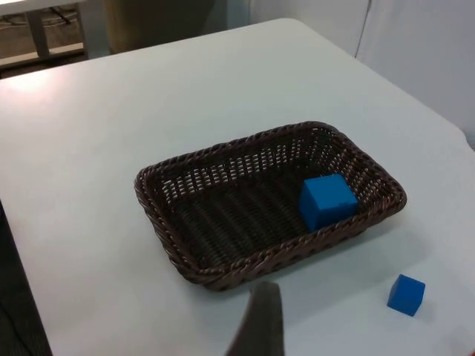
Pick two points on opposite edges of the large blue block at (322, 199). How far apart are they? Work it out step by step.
Real size ≈ 6.9 cm
Endpoints: (299, 209), (350, 189)
Apparent size = √((350 − 299)² + (209 − 189)²) = 55 px
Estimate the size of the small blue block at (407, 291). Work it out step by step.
Real size ≈ 4.0 cm
Endpoints: (399, 312), (413, 279)
Apparent size = √((413 − 399)² + (312 − 279)²) = 36 px
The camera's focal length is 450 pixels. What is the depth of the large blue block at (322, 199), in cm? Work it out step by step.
Depth = focal length × real size ÷ apparent size = 450 × 6.9 ÷ 55 = 56.5 cm
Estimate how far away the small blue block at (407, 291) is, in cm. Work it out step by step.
Depth = focal length × real size ÷ apparent size = 450 × 4.0 ÷ 36 = 50.0 cm
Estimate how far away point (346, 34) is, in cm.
93.8
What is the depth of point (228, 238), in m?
0.557
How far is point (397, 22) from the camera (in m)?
0.819
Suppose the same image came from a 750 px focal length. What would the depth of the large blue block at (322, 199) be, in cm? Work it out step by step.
Depth = focal length × real size ÷ apparent size = 750 × 6.9 ÷ 55 = 94.1 cm
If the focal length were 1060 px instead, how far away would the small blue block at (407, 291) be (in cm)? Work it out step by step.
Depth = focal length × real size ÷ apparent size = 1060 × 4.0 ÷ 36 = 117.8 cm
